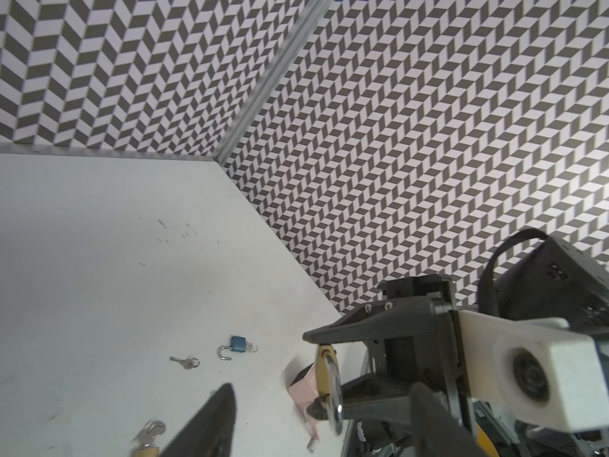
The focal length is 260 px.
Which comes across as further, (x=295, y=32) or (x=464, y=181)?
(x=295, y=32)

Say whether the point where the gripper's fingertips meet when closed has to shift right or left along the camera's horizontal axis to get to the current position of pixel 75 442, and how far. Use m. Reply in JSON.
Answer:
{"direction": "left", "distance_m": 0.236}

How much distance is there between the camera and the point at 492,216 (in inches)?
24.36

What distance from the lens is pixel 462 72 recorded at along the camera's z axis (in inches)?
23.15

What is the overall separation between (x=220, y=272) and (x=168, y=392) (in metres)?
0.227

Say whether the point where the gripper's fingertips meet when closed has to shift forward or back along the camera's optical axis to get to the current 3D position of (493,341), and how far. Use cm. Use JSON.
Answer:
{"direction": "forward", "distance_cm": 3.2}

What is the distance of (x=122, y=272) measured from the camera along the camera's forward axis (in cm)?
39.7

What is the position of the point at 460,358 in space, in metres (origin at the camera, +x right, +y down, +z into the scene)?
(0.097, 0.076, 0.148)

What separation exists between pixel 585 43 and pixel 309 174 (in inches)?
24.79

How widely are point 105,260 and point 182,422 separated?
24.3 cm

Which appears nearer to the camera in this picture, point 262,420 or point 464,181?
point 262,420

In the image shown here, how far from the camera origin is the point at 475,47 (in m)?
0.573

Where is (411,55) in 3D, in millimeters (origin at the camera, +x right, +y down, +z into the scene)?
(254, -376, 617)

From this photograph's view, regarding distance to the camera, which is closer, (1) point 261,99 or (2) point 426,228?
(2) point 426,228

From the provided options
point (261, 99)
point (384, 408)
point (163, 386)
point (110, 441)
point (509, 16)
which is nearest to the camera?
point (384, 408)

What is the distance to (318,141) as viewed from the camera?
28.96 inches

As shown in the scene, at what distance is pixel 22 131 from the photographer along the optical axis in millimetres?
431

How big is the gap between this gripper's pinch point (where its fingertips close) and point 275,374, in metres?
0.424

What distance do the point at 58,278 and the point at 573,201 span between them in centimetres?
96.0

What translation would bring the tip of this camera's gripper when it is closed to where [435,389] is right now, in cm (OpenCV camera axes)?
(7.6, 3.5, 5.8)

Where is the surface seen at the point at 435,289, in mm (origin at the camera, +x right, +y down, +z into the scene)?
(94, 41, 174)

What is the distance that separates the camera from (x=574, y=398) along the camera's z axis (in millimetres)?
84

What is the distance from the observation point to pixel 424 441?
2.77 inches

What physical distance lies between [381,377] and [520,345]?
0.091 metres

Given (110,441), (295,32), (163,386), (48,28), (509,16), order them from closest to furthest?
(110,441), (163,386), (48,28), (509,16), (295,32)

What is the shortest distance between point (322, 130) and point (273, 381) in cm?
59.2

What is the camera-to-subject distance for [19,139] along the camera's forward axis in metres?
0.436
